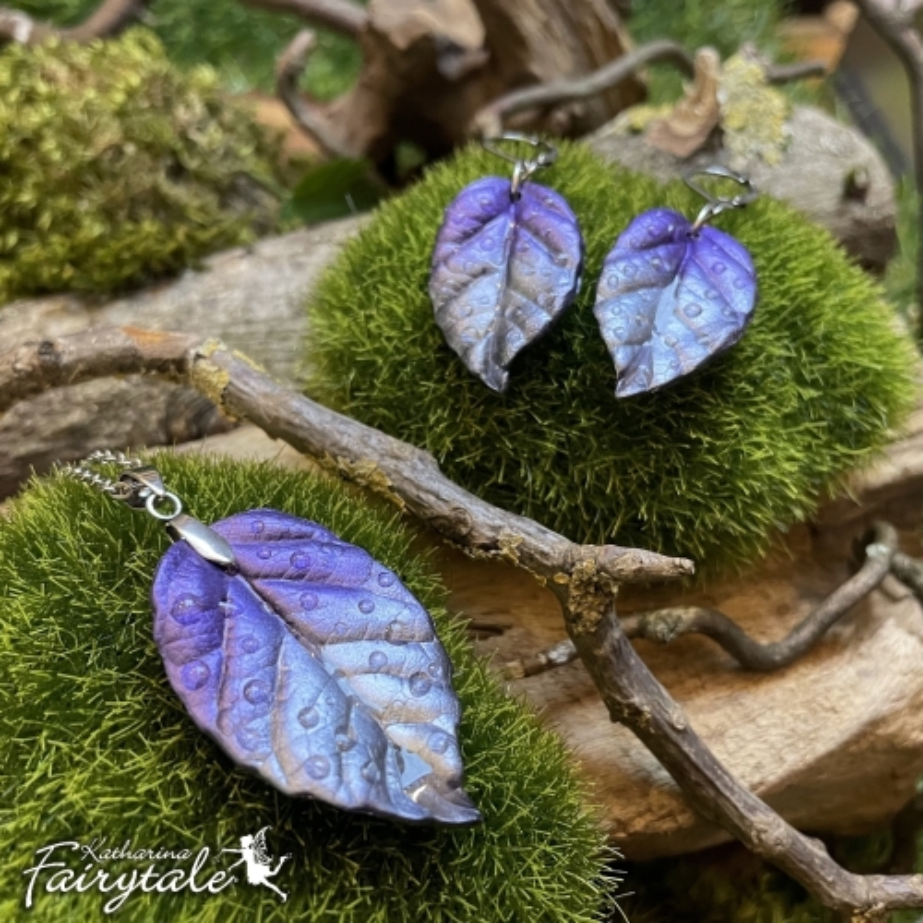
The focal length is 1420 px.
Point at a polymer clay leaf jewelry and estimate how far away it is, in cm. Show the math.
Pixel: (299, 656)
Edge pixels: (89, 456), (469, 822)
Span in pixels = sqrt((469 - 89)^2 + (822 - 456)^2) = 528 px
True span: about 6.0 cm
Depth = focal length * true span / span in pixels = 1420 * 6.0 / 528 = 16.1 cm
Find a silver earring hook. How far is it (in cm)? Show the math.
Pixel: (521, 161)
Edge pixels: (480, 139), (551, 165)
Span in pixels = sqrt((551 - 480)^2 + (165 - 139)^2) = 76 px
True span: about 1.2 cm
Depth = focal length * true span / span in pixels = 1420 * 1.2 / 76 = 22.4 cm
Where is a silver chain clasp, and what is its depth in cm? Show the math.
Pixel: (152, 501)
Edge pixels: (87, 456), (235, 558)
Span in pixels = sqrt((235 - 87)^2 + (558 - 456)^2) = 180 px
True span: about 2.2 cm
Depth = focal length * true span / span in pixels = 1420 * 2.2 / 180 = 17.4 cm
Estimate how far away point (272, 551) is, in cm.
17.1
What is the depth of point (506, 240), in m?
0.211
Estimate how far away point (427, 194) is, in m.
0.232
